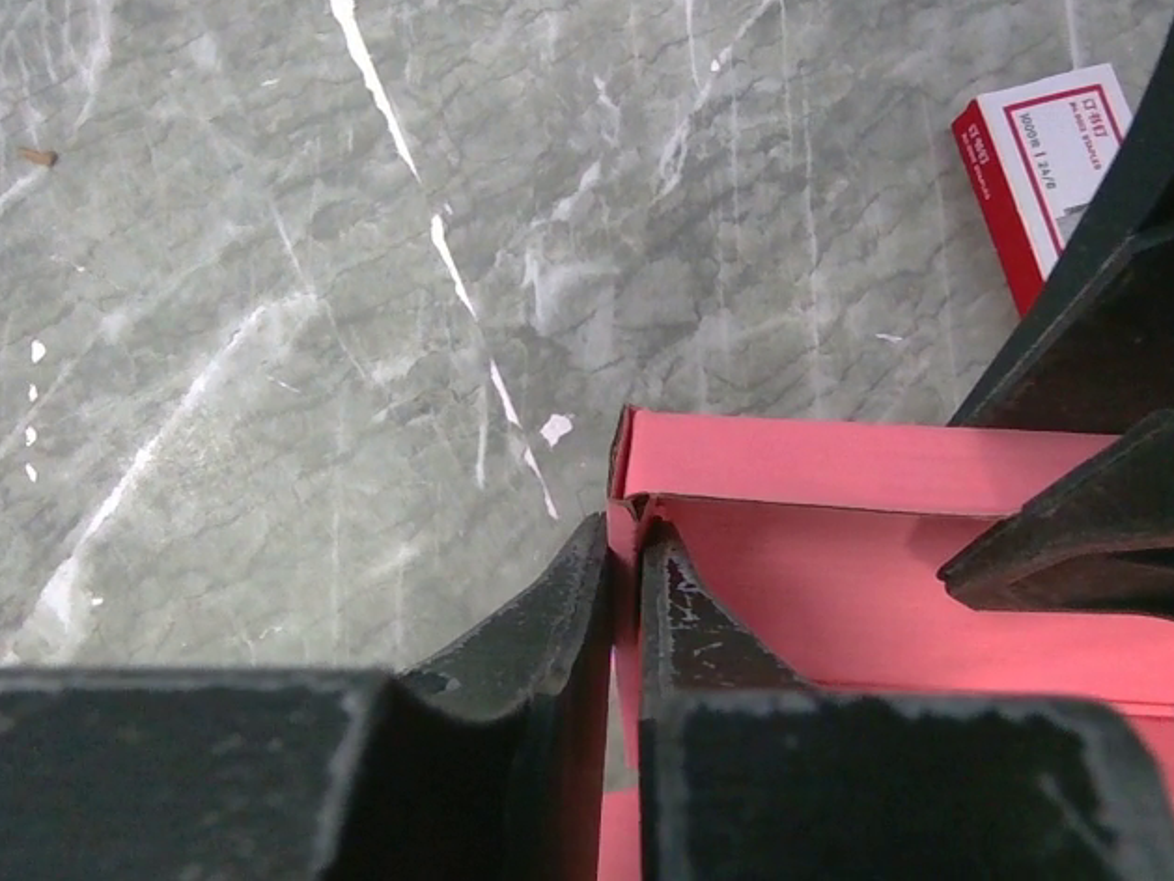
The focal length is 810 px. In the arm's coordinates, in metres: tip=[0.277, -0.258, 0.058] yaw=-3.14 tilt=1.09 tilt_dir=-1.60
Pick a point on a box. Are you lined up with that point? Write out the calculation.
Box: at (1038, 133)
Going straight down, the gripper lands at: (628, 549)
Gap right in the picture ~ 0.099 m
Gap up in the picture ~ 0.102 m
Picture right, in the arm's axes = (cos(yaw), sin(yaw)) = (cos(-3.14), sin(-3.14)) = (-1.000, -0.002)
Picture up, in the arm's axes = (-sin(yaw), cos(yaw)) = (0.002, -1.000)
Move = gap right * picture right + gap up * picture up = 0.099 * (-1.000, -0.002) + 0.102 * (0.002, -1.000) = (-0.099, -0.102) m
Target = tip + move = (0.277, -0.258) + (-0.099, -0.102) = (0.178, -0.360) m
Distance to move = sqrt((-0.099)**2 + (-0.102)**2) = 0.142 m
Lined up (within 0.02 m)? 0.142 >= 0.02, so no
